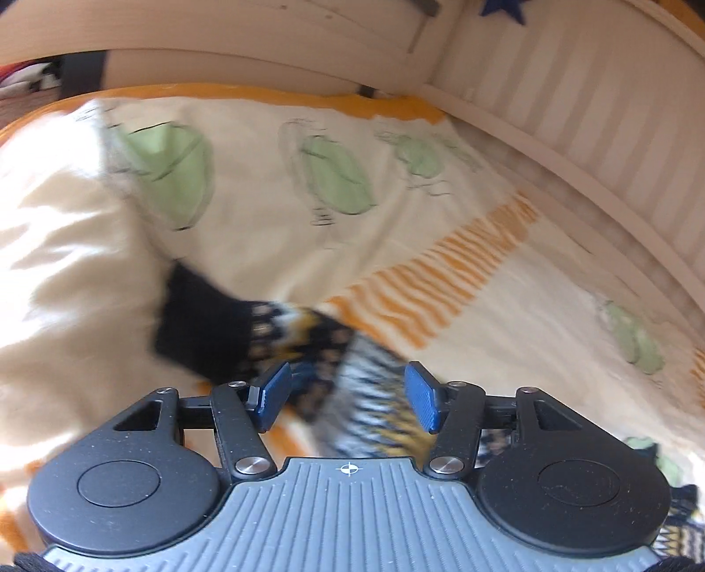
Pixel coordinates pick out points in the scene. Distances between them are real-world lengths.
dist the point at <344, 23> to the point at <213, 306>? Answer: 30.5 in
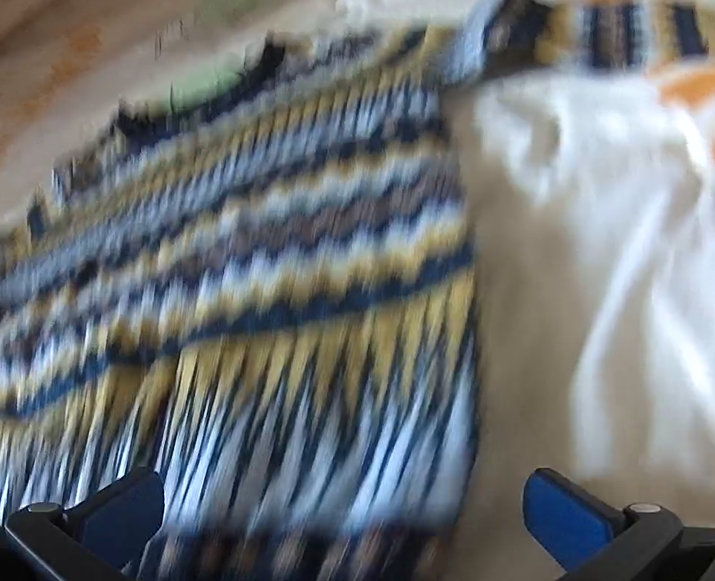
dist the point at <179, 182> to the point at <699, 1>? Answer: 16.4 in
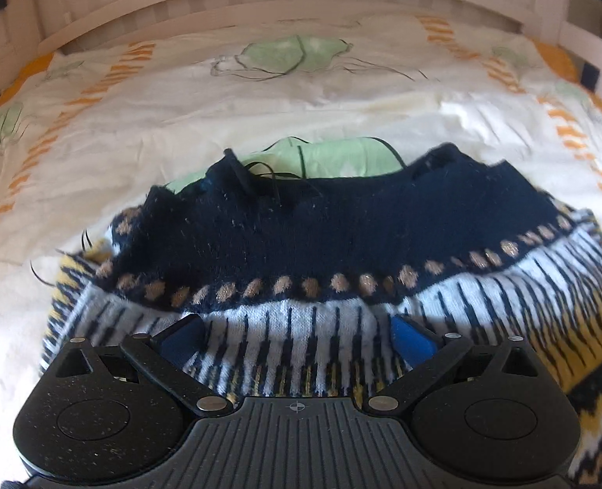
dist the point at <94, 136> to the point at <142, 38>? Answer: 26.6 in
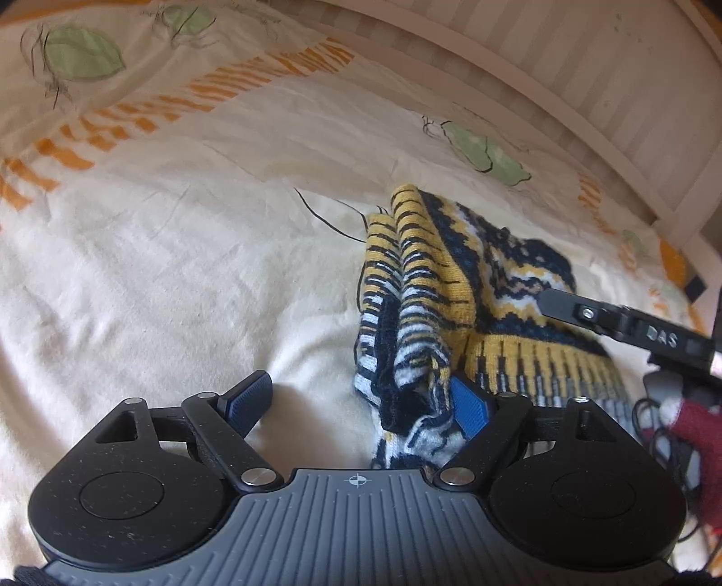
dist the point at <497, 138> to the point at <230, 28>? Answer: 27.6 in
